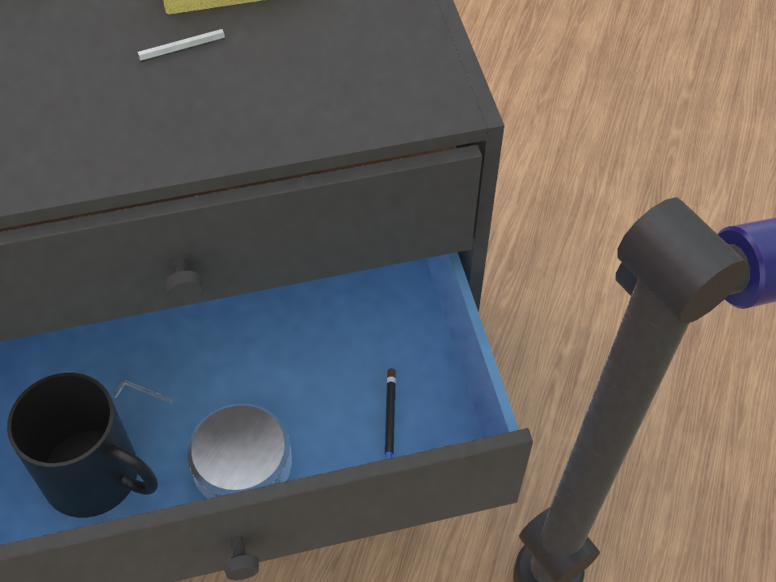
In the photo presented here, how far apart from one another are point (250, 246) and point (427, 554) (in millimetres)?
502

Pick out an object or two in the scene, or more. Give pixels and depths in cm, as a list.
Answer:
- mug (69,432): 92.3 cm
- hex key (141,389): 95.6 cm

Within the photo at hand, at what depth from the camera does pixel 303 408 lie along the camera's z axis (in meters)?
0.950

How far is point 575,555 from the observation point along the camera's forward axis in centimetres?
103.7

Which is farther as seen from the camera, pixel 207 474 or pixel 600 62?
pixel 600 62

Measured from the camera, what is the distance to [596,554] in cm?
105.6

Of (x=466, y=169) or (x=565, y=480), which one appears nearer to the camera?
(x=466, y=169)

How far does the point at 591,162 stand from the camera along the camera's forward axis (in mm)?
1482

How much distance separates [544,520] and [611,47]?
82.8 centimetres

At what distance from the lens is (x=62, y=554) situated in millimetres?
770

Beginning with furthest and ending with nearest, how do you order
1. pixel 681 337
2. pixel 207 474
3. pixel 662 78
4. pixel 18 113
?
pixel 662 78 → pixel 207 474 → pixel 18 113 → pixel 681 337

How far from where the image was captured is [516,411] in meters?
1.266

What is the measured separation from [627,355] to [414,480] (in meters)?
0.188

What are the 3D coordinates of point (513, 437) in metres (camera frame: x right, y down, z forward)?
(0.094, 0.110, 0.807)

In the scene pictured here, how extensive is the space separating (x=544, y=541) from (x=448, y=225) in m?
0.367

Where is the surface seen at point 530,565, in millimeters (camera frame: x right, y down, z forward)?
(149, 287, 1125)

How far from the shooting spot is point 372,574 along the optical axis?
115.5cm

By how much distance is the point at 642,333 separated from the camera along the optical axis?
0.723 metres
